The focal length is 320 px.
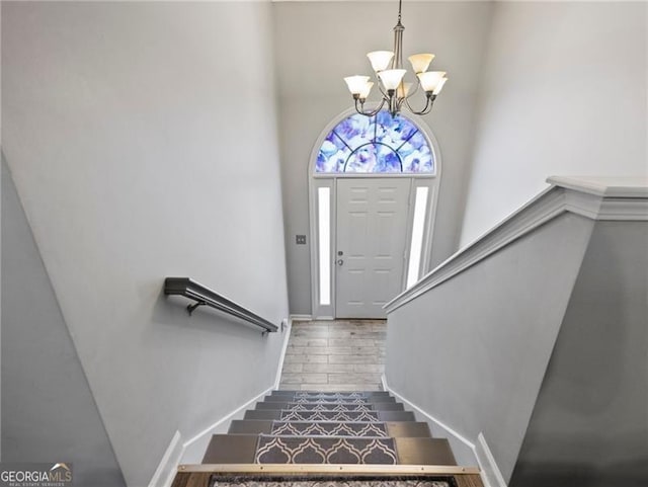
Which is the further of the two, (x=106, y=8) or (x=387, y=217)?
(x=387, y=217)

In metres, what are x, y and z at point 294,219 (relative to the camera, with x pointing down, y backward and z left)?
(-0.32, -4.22, 0.39)

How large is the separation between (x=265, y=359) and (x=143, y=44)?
262 centimetres

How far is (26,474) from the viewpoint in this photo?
0.76 meters

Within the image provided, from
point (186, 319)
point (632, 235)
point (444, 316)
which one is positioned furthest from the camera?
point (444, 316)

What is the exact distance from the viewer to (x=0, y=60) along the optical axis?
54 cm

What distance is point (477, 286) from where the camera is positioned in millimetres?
1296

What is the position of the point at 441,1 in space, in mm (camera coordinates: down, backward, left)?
(-2393, -3168, -1167)

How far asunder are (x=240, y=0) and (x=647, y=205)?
95.7 inches

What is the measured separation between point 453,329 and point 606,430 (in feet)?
2.17

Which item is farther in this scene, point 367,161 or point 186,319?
point 367,161

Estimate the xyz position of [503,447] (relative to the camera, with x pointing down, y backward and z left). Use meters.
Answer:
(0.66, -1.04, -0.58)

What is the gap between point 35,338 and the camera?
67 cm

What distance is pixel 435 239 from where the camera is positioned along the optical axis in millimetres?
4250

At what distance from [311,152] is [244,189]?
1.87 meters

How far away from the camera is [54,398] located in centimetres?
72

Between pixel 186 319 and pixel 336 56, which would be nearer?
pixel 186 319

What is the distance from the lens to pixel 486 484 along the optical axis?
1.11 metres

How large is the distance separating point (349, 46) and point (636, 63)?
8.15 feet

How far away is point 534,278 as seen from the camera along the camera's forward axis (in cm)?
90

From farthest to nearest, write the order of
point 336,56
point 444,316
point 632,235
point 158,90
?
point 336,56 > point 444,316 > point 158,90 > point 632,235

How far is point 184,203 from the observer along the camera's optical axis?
1.30m

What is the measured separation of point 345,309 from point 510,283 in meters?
3.81
